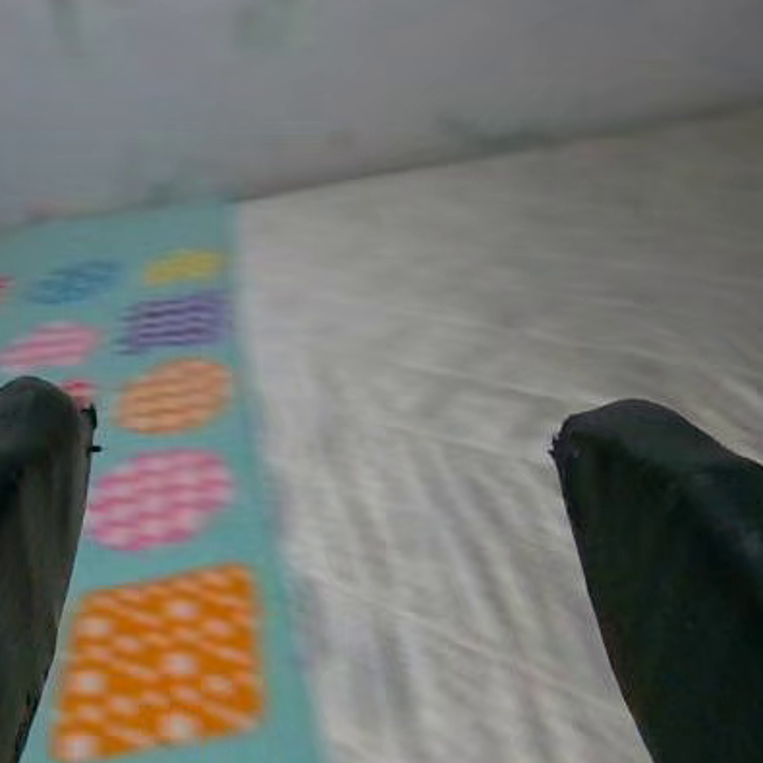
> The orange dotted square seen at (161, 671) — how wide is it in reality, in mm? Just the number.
136
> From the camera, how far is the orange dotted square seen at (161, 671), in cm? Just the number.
52.1
